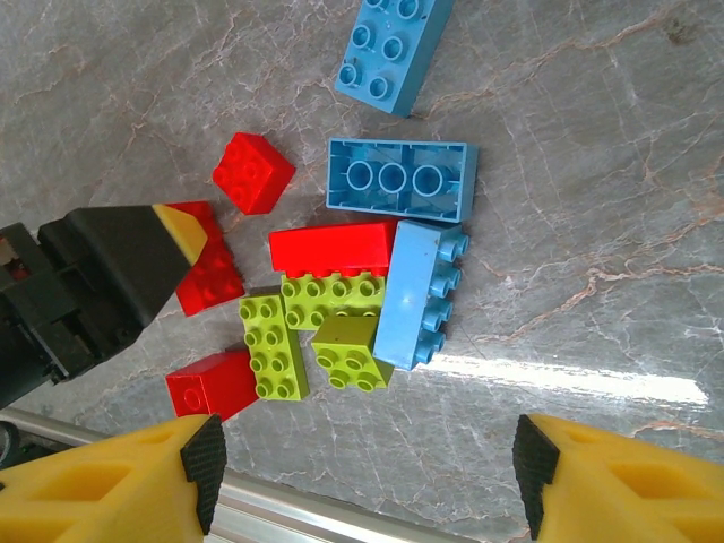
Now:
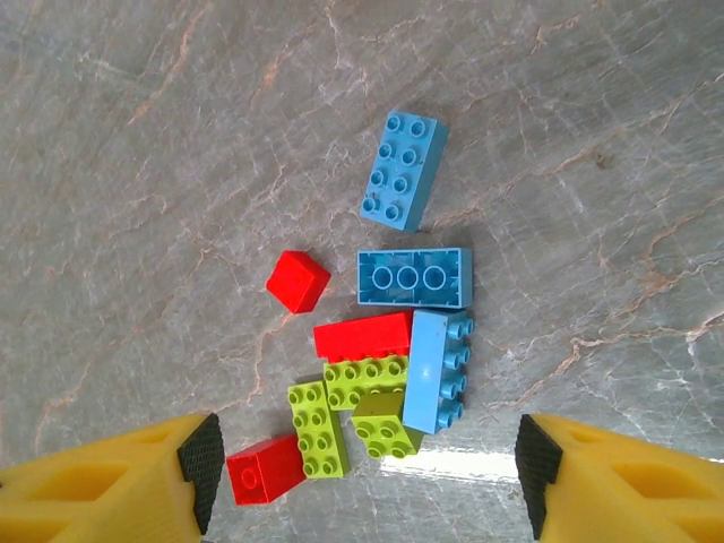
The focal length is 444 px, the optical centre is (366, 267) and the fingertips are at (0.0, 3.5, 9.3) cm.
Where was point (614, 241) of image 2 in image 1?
[670, 149]
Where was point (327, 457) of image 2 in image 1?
[283, 379]
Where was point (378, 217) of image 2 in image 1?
[359, 94]
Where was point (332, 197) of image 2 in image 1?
[298, 63]
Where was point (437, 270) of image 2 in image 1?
[431, 171]
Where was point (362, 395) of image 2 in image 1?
[326, 316]
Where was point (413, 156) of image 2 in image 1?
[414, 7]
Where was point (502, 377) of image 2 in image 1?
[496, 307]
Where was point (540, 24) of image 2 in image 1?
out of view
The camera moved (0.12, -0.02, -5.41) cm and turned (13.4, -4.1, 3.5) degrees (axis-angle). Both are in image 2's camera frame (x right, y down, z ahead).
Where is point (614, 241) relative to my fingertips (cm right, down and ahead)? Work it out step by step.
Match in image 1: (670, 149)
Lens distortion: small
With the camera's turn undone = (670, 149) rotated by (-13.4, 4.1, -3.5) degrees = (701, 233)
Parallax in x = 701 − 614 = 87 px
Pixels from centre = 701 − 366 = 335 px
Depth = (focal length × move right − pixels from centre × move ahead) ÷ parallax = (444 × 0.12 − 335 × (-5.41)) ÷ 87 = (53.28 − (-1812.35)) ÷ 87 = 1865.63 ÷ 87 = 21.4 cm
Right of the camera ≈ 12.1 cm
Down from the camera ≈ -1.3 cm
From the fingertips = (right, down, depth) − fingertips = (12.1, -1.3, 21.4) − (0.0, 3.5, 9.3) = (12.1, -4.8, 12.1) cm
Between the fingers? no
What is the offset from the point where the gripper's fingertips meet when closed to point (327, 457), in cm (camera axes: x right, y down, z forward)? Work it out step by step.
Match in image 1: (283, 379)
Lens distortion: small
With the camera's turn undone = (283, 379) rotated by (-13.4, 4.1, -3.5) degrees = (320, 501)
Parallax in y = 501 − 457 = 44 px
Pixels from centre = 501 − 267 = 234 px
Depth = (focal length × move down − pixels from centre × move ahead) ÷ parallax = (444 × (-0.02) − 234 × (-5.41)) ÷ 44 = (-8.88 − (-1265.94)) ÷ 44 = 1257.06 ÷ 44 = 28.6 cm
Right of the camera = (x − centre x) × depth ÷ focal length = (327 − 366) × 28.6 ÷ 444 = -2.5 cm
Down from the camera = (y − centre y) × depth ÷ focal length = (457 − 267) × 28.6 ÷ 444 = 12.2 cm
From the fingertips = (right, down, depth) − fingertips = (-2.5, 12.2, 28.6) − (0.0, 3.5, 9.3) = (-2.5, 8.7, 19.3) cm
Between the fingers? no
